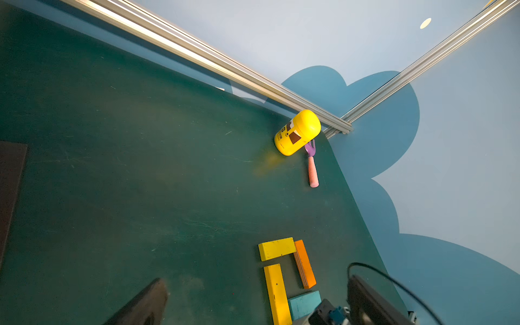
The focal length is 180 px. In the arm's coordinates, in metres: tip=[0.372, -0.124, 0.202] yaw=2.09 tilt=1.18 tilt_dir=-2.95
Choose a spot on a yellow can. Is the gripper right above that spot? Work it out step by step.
Yellow can: at (302, 129)
Going straight down, the gripper lands at: (162, 293)
Gap right in the picture ≈ 0.208 m
Gap up in the picture ≈ 0.314 m
Picture right, in the arm's axes = (cos(yaw), sin(yaw)) = (cos(2.09), sin(2.09)) = (-0.496, 0.868)
Picture up, in the arm's axes = (-sin(yaw), cos(yaw)) = (-0.868, -0.496)
Move = gap right · picture right + gap up · picture up = 0.208 · (-0.496, 0.868) + 0.314 · (-0.868, -0.496) = (-0.376, 0.025) m
New position = tip + move = (0.372, -0.124) + (-0.376, 0.025) = (-0.004, -0.099) m
Distance to move = √((-0.376)² + 0.025²) = 0.377 m
Lined up (within 0.02 m)? 0.377 ≥ 0.02, so no
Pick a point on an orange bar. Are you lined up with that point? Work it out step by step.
Orange bar: at (300, 255)
Going straight down, the gripper lands at: (162, 293)
Gap right in the picture ≈ 0.248 m
Gap up in the picture ≈ 0.067 m
Picture right, in the arm's axes = (cos(yaw), sin(yaw)) = (cos(2.09), sin(2.09)) = (-0.496, 0.868)
Picture up, in the arm's axes = (-sin(yaw), cos(yaw)) = (-0.868, -0.496)
Move = gap right · picture right + gap up · picture up = 0.248 · (-0.496, 0.868) + 0.067 · (-0.868, -0.496) = (-0.181, 0.182) m
New position = tip + move = (0.372, -0.124) + (-0.181, 0.182) = (0.191, 0.058) m
Distance to move = √((-0.181)² + 0.182²) = 0.257 m
Lined up (within 0.02 m)? 0.257 ≥ 0.02, so no
